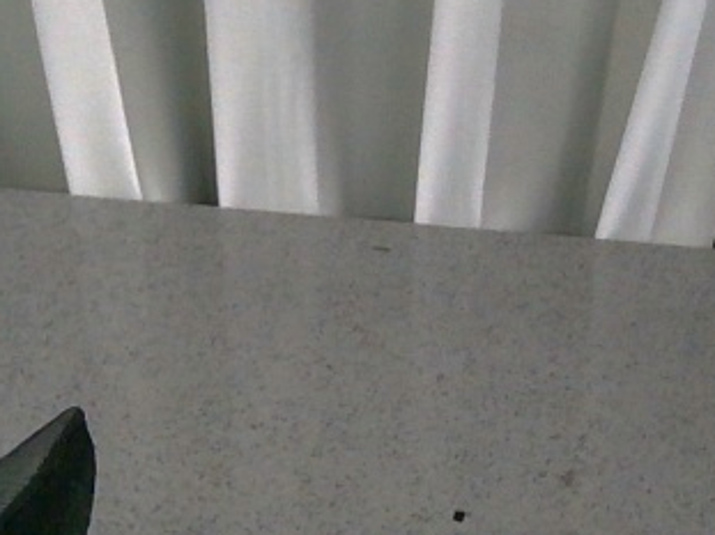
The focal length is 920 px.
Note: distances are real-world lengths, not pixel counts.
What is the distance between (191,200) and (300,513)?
0.351 metres

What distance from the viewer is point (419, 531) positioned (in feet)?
1.448

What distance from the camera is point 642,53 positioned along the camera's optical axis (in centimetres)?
60.1

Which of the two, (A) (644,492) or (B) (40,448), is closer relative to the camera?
(B) (40,448)

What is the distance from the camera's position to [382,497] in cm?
46.0

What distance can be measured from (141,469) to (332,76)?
0.303m

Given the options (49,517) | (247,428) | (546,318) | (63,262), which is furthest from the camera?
(63,262)

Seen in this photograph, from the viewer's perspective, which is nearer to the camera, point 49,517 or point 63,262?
point 49,517

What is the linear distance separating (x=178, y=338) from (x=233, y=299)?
0.052m

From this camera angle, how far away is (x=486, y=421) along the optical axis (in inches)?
19.96

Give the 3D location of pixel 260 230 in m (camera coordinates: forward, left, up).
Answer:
(0.685, 0.071, 0.027)

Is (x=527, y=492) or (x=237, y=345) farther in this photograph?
(x=237, y=345)

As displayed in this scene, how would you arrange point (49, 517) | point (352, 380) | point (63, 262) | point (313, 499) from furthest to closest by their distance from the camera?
point (63, 262) > point (352, 380) > point (313, 499) > point (49, 517)

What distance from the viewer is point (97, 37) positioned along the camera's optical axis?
0.629 metres

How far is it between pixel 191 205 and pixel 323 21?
0.188 m

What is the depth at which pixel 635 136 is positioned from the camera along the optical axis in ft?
2.027

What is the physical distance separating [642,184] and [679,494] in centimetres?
25.2

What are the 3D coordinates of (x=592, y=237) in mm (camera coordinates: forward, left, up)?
(679, -175, 22)

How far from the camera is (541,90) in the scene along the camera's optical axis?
62.6 cm

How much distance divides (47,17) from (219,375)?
0.290 m

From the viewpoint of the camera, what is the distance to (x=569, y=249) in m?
0.662

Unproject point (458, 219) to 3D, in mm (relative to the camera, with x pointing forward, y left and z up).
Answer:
(686, -76, 36)

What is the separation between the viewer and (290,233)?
681mm
